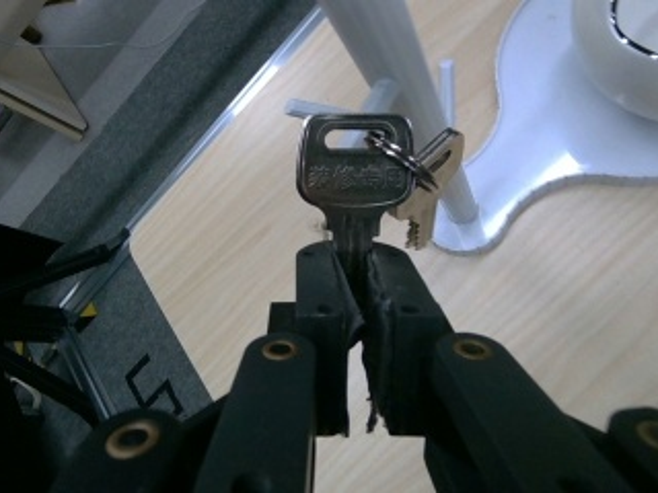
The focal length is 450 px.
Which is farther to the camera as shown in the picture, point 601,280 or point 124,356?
point 124,356

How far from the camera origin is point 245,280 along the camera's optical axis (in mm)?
358

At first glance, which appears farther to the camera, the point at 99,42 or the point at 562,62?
the point at 99,42

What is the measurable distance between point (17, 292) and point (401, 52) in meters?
1.236

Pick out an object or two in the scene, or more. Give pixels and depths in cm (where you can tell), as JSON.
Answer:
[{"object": "small split ring", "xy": [397, 159]}, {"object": "silver key", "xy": [352, 175], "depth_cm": 10.5}]

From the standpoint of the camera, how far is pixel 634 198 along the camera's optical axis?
0.266 metres

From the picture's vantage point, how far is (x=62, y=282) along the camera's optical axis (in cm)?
124.5

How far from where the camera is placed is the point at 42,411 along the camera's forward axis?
1.203m

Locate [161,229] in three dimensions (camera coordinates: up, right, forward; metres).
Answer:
(0.016, -0.155, 0.406)

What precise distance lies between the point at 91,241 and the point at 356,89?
112.9cm

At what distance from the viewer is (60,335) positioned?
46.90 inches

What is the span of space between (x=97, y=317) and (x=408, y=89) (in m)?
1.259

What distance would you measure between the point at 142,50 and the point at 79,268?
67.8cm

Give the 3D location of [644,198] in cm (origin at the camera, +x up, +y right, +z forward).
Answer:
(2.8, 18.3, 26.5)

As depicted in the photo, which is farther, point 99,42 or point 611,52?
point 99,42

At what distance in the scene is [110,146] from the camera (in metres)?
1.285

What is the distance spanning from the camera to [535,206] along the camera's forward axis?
286mm

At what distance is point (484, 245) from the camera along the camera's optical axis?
281 mm
